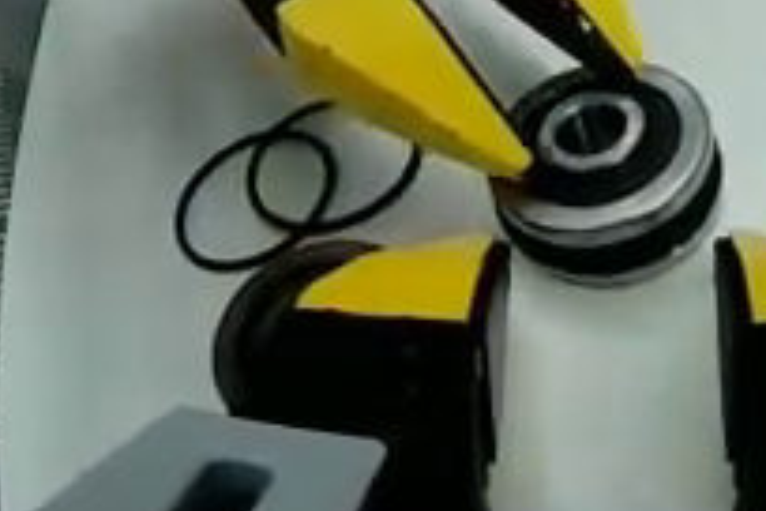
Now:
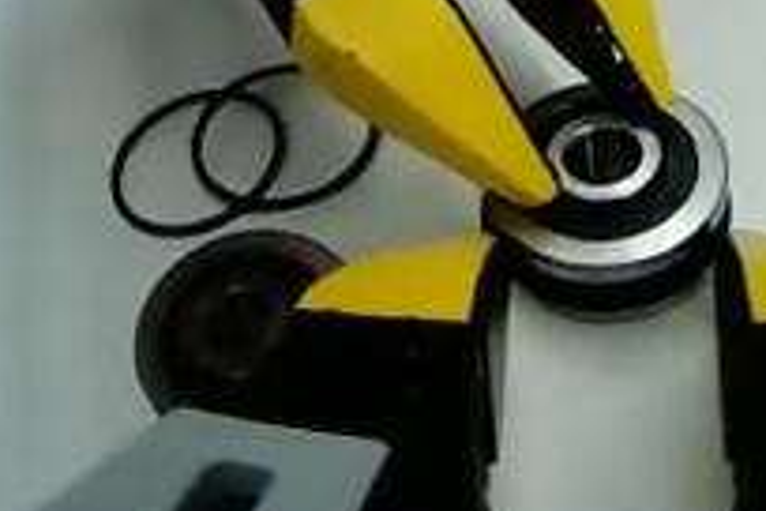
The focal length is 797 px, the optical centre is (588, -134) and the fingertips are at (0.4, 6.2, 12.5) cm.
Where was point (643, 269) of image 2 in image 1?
[636, 228]
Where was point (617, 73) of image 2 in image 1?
[590, 45]
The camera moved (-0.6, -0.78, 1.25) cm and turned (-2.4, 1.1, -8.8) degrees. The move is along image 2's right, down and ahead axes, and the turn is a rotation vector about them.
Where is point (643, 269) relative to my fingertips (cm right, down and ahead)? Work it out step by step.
Same point in image 1: (636, 228)
Lens distortion: too large to triangulate
Depth ≈ 11.6 cm
Right of the camera ≈ 0.9 cm
Down from the camera ≈ 6.5 cm
Offset = (right, down, depth) - fingertips = (0.9, 6.5, 11.6) - (0.4, 6.2, 12.5) = (0.5, 0.3, -0.9) cm
Would the fingertips close on that exact spot? yes
